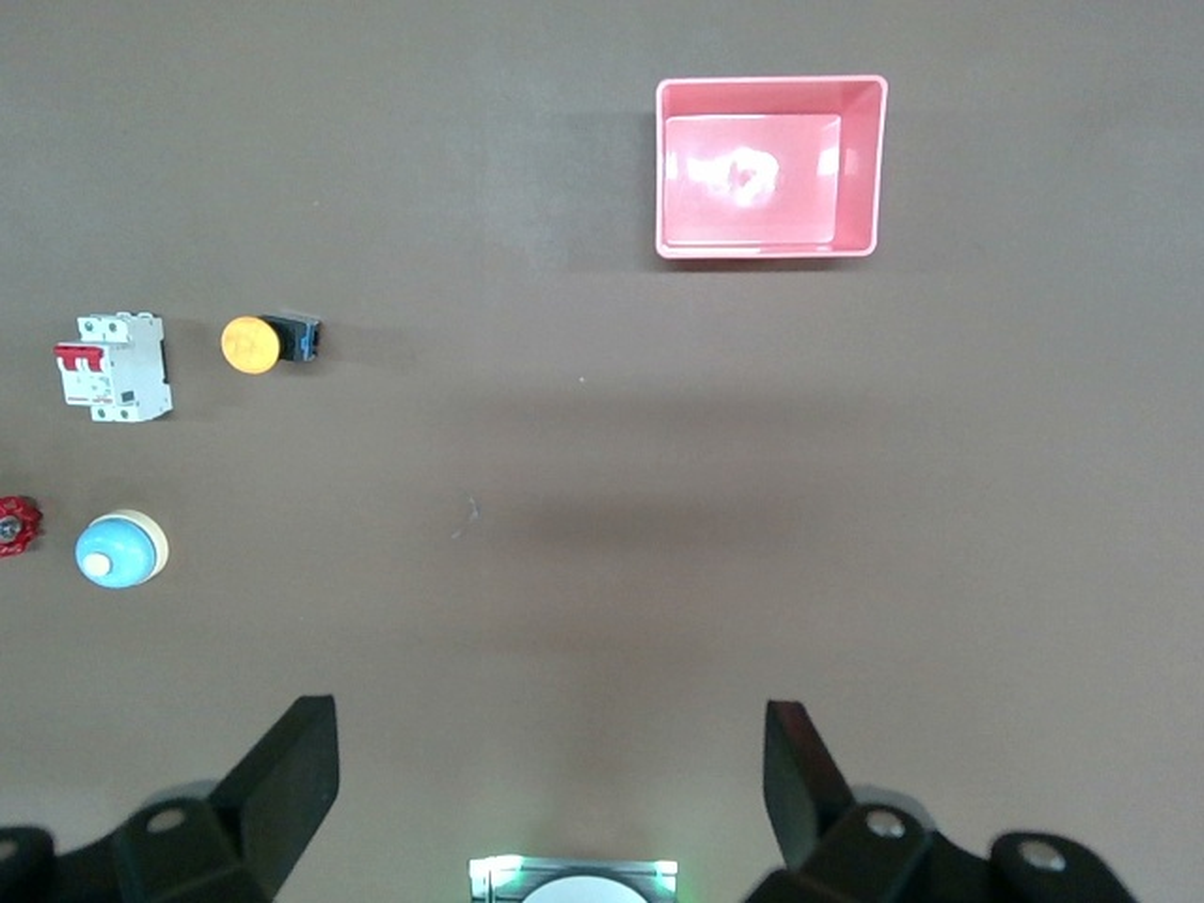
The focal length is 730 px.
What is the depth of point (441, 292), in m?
0.558
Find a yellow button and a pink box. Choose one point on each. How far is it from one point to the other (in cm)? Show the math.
Yellow button: pixel (249, 339), depth ≈ 49.5 cm
Pink box: pixel (766, 160), depth ≈ 52.5 cm
Gap in the image plane ≈ 38.4 cm
Depth gap = 52.5 − 49.5 = 3.0 cm
Distance = √(gap in the image plane² + depth gap²) = √(38.4² + 3.0²) = 38.5 cm
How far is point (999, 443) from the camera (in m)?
0.578
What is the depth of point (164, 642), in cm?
63.8
